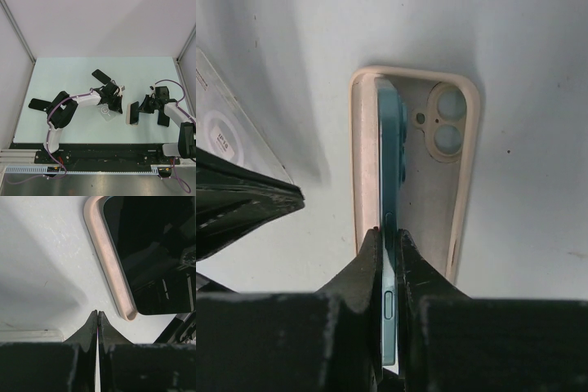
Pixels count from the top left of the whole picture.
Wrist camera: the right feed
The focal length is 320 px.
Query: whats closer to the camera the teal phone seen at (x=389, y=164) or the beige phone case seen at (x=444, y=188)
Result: teal phone
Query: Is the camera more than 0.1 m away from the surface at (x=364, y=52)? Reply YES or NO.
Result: YES
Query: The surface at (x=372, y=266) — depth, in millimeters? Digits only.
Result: 97
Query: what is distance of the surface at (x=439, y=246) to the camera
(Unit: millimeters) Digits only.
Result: 201
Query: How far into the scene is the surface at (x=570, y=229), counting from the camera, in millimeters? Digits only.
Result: 152
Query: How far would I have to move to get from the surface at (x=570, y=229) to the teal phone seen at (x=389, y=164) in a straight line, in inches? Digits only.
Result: 3.8
